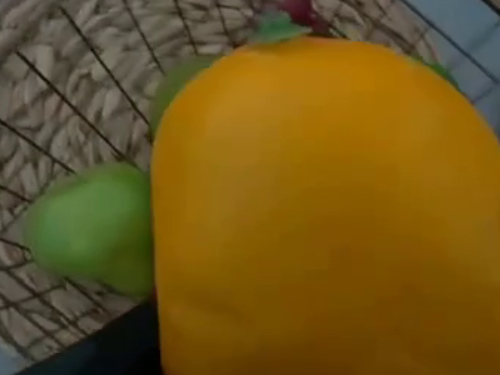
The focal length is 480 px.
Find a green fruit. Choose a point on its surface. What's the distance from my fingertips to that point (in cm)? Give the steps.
Where the fingertips would meet: pixel (328, 304), depth ≈ 11.0 cm
Green fruit: pixel (88, 236), depth ≈ 25.2 cm
Ahead = object depth − fingertip depth = 25.2 − 11.0 = 14.2 cm
Right of the fingertips ≈ -11.3 cm
Down from the fingertips ≈ -1.1 cm
Total distance = √(ahead² + right² + down²) = √(14.2² + (-11.3)² + (-1.1)²) = 18.2 cm
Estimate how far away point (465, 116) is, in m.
0.07
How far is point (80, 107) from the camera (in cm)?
33.0
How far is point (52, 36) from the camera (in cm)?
33.0
